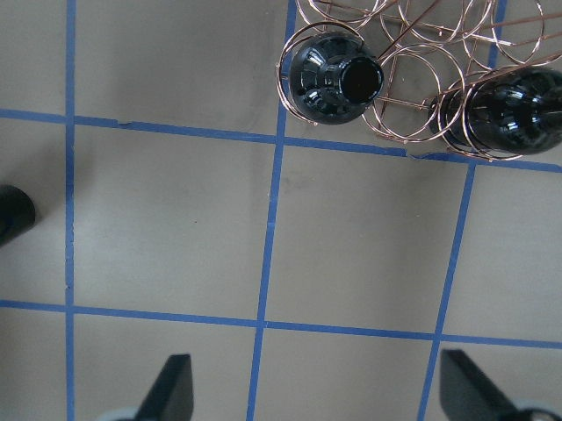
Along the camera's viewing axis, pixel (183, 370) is thirteen centimetres out.
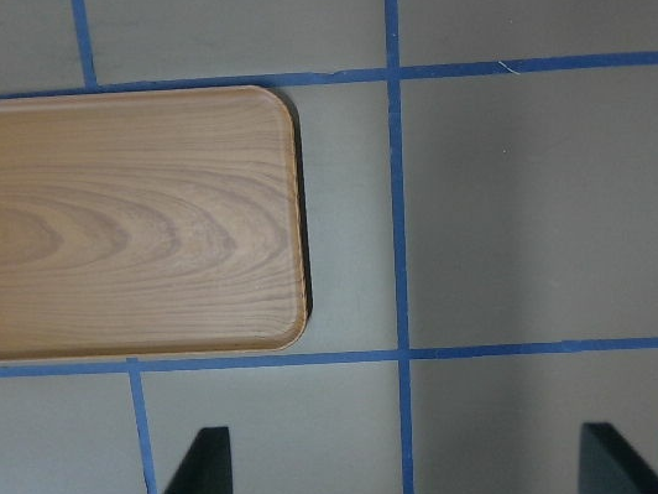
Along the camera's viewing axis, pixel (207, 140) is forty-seven centimetres out.
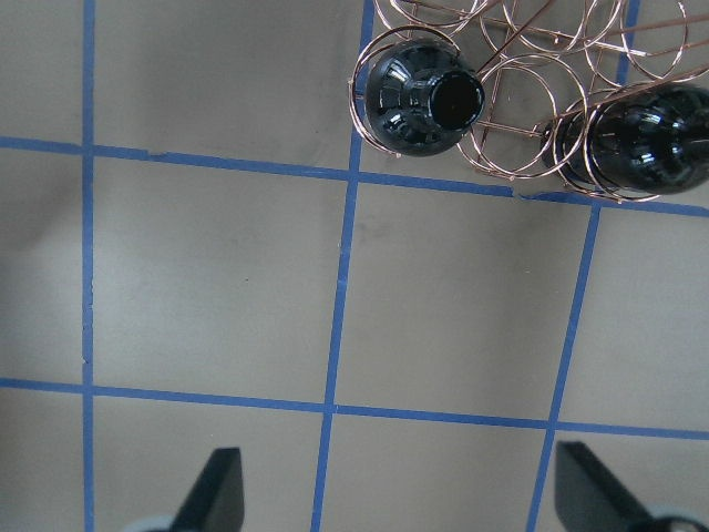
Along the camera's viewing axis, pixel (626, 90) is thirty-eight centimetres out.
